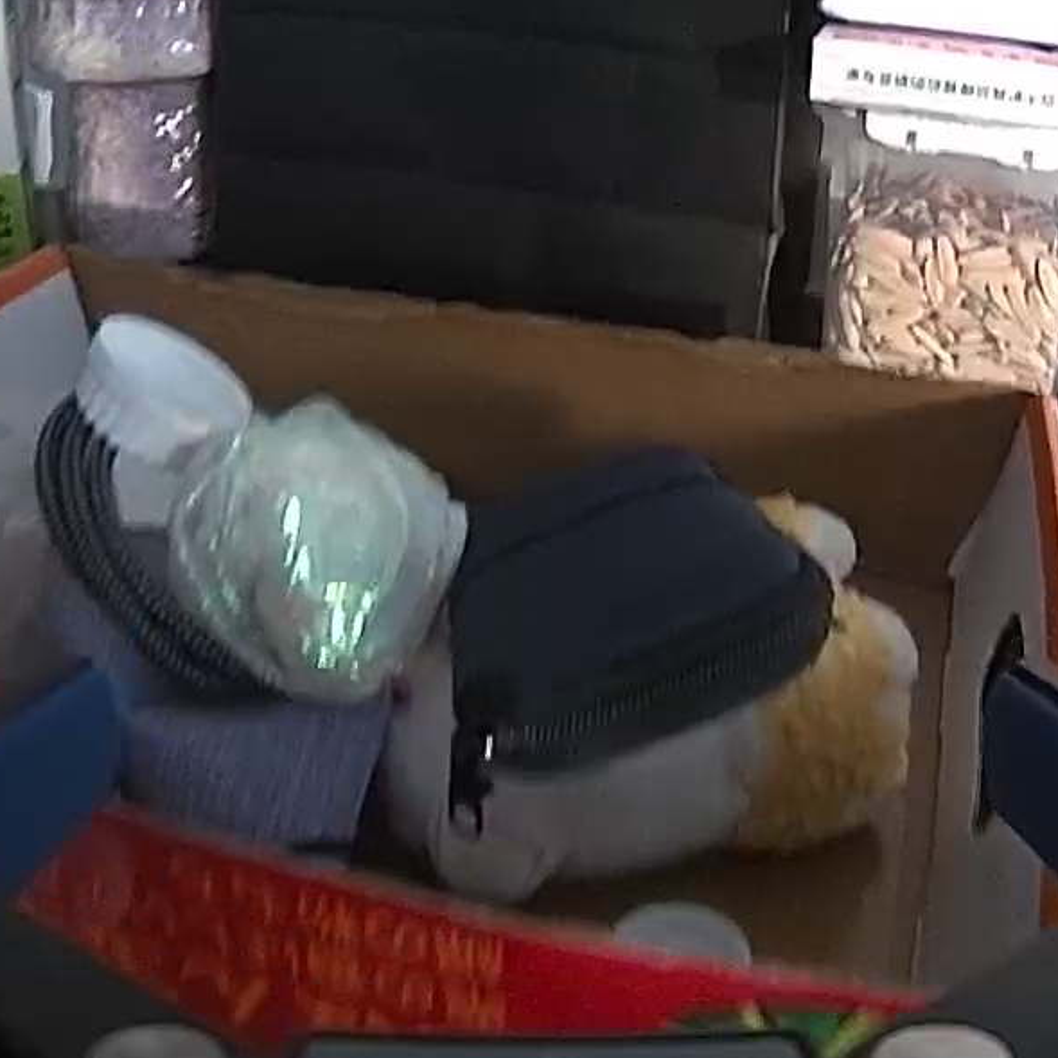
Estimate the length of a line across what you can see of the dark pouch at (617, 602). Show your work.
Physical size: about 6.4 cm
Opposite edges: (453, 675), (779, 532)
Size in pixels = sqrt((779 - 453)^2 + (675 - 532)^2) = 356 px
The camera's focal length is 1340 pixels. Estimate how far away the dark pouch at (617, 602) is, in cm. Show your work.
Distance = focal length * physical size / size in pixels = 1340 * 6.4 / 356 = 24.1 cm
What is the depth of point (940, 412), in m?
0.378
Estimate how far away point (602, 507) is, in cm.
28.7
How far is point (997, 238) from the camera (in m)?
0.481
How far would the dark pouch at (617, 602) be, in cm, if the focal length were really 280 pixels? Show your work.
Distance = focal length * physical size / size in pixels = 280 * 6.4 / 356 = 5.0 cm
